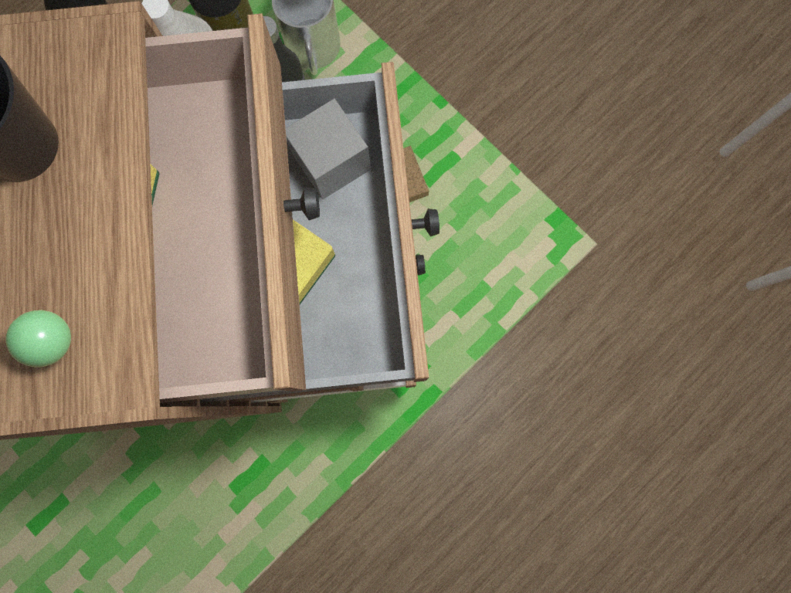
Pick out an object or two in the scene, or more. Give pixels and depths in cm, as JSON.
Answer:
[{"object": "block", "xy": [328, 148], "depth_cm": 61.5}, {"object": "box", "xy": [414, 177], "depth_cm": 95.6}]

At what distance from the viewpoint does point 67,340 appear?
44.2 centimetres

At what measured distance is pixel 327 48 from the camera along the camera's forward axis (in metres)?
0.97

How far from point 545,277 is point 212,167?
55.1cm

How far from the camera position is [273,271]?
0.48 meters

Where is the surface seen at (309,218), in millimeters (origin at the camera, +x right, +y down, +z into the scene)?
(-72, -65, 526)

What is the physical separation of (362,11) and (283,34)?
99.6 cm

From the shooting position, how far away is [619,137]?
5.785 ft

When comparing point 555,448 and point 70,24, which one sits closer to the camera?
point 70,24

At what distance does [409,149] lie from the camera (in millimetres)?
964

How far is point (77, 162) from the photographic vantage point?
485mm

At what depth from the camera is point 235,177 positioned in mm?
577

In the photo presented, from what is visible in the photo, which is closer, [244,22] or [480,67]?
[244,22]

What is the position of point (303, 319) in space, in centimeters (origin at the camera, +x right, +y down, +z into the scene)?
(-9.5, 2.3, 64.9)

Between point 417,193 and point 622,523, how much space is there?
1.11 m

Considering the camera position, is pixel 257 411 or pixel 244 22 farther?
pixel 244 22

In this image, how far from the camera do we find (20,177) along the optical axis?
0.47 meters

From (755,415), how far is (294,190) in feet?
4.83
